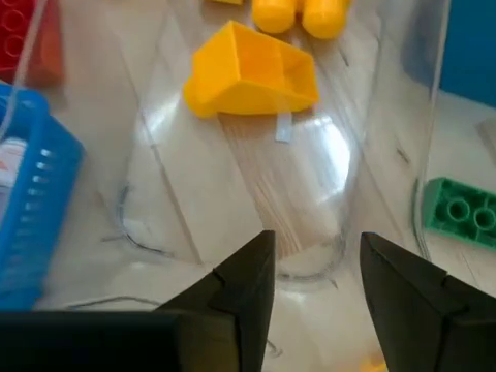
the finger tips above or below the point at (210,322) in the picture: Above.
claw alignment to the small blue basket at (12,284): 14.9 cm left and 4.8 cm down.
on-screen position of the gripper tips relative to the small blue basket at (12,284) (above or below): Above.
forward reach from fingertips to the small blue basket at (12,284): 4.3 cm.
